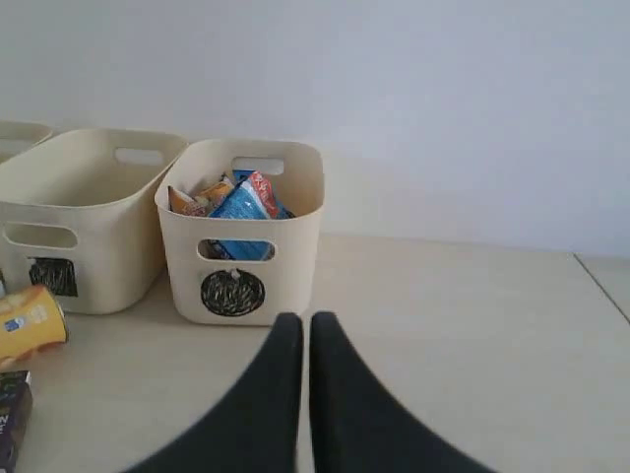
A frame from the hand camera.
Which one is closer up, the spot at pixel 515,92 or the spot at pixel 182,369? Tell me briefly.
The spot at pixel 182,369 sits closer.
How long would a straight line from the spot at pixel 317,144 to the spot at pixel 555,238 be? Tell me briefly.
Around 37 centimeters.
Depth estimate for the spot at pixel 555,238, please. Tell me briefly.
Estimated at 71 centimeters.
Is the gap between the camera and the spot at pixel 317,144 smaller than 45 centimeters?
no
